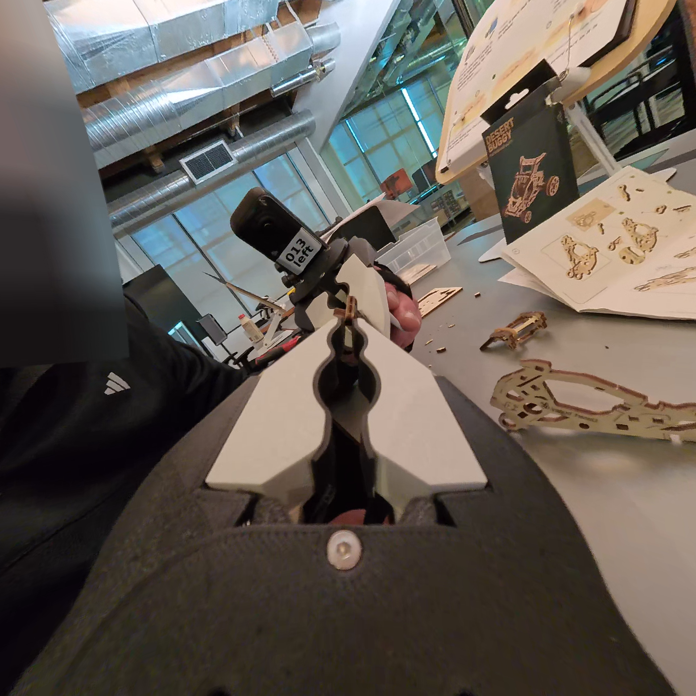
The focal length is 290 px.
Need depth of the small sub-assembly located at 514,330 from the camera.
It's 25.2 cm away.
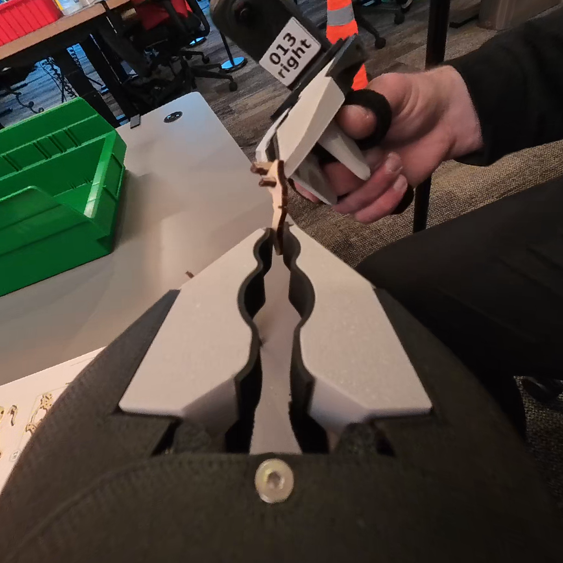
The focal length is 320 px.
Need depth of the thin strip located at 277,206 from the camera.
It's 13.5 cm away.
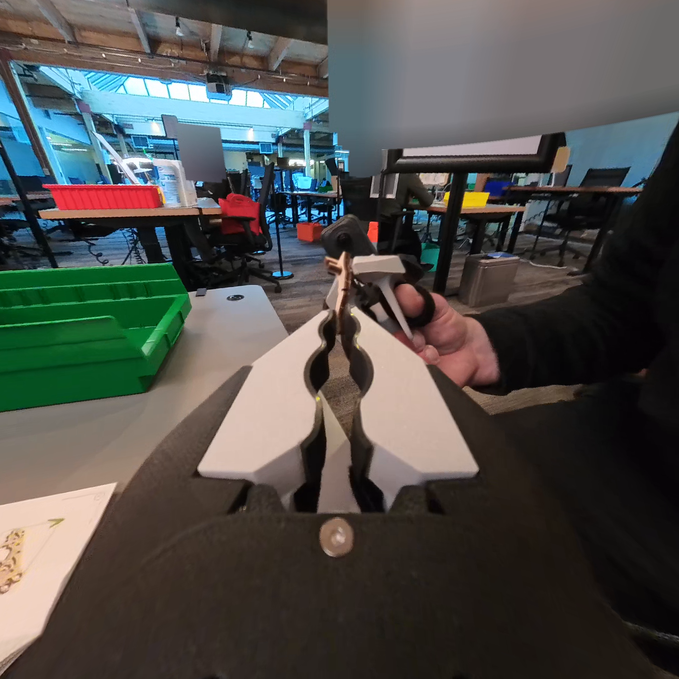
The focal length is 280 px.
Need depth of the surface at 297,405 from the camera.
It's 8.0 cm away.
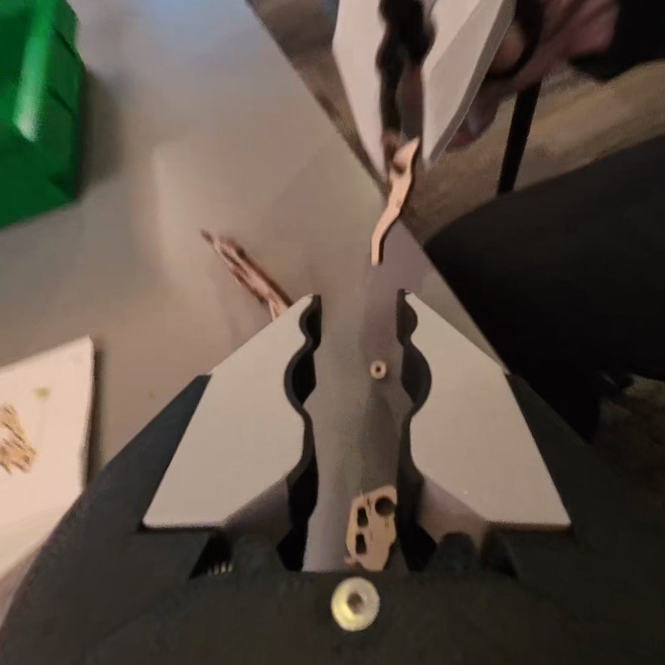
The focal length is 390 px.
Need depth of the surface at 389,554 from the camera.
It's 15.5 cm away.
